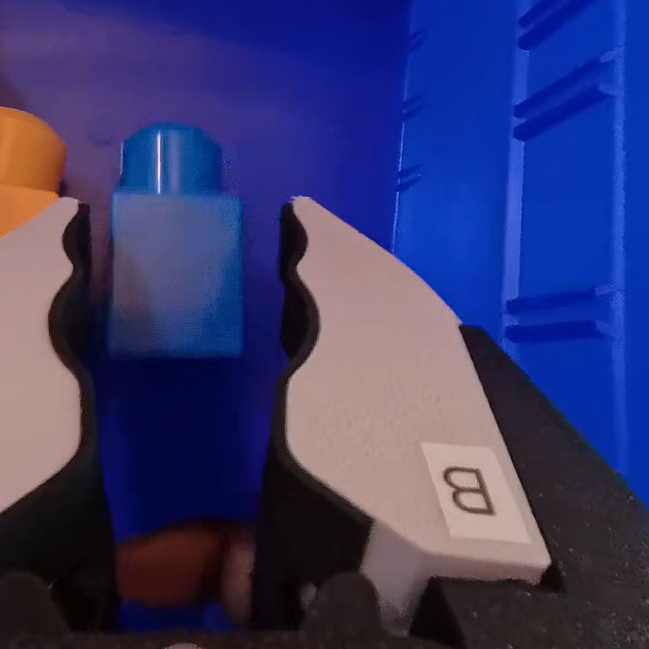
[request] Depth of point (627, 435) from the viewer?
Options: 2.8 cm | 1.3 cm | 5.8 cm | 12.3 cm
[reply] 12.3 cm
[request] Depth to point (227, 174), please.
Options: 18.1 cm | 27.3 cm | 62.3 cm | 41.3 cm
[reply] 18.1 cm
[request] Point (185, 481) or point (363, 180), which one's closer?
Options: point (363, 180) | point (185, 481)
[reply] point (185, 481)
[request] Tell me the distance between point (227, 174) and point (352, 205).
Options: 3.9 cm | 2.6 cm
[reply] 3.9 cm
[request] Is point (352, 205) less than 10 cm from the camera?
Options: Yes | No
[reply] No
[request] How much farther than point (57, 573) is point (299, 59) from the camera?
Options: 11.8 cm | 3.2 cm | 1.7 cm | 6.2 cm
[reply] 11.8 cm
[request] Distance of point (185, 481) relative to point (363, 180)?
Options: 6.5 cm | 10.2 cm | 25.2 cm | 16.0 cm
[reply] 10.2 cm
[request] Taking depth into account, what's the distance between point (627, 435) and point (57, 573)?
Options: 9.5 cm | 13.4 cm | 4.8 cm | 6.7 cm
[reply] 9.5 cm
